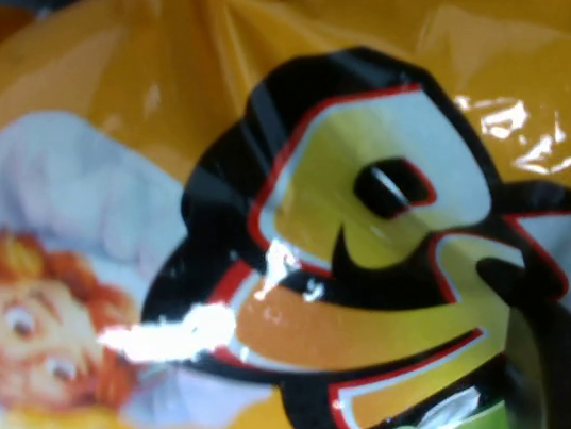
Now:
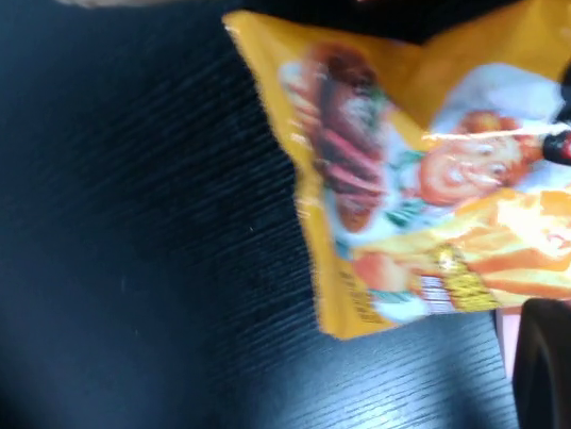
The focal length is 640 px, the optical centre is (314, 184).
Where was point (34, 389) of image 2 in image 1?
out of view
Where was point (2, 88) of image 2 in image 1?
out of view
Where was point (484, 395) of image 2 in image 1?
out of view
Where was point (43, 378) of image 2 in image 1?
out of view
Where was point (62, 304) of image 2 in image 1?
out of view
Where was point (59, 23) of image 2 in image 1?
out of view
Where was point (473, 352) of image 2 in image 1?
out of view
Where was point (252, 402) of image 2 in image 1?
out of view
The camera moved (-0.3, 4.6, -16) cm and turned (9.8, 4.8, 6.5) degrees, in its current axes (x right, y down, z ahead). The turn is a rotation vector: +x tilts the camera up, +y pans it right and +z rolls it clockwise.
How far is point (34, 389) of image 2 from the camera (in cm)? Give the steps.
In image 1: out of view, so can't triangulate
Depth ≈ 41.3 cm
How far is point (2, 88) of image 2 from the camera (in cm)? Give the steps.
In image 1: out of view, so can't triangulate
Depth ≈ 36.5 cm
